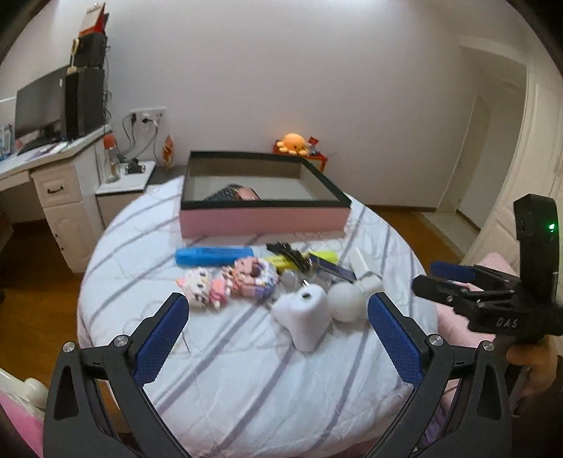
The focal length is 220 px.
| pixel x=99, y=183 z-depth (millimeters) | 874 |
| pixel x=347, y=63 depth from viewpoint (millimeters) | 1162 |
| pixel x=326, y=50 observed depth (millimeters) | 1076 |
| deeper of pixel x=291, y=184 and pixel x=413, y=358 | pixel x=291, y=184 |
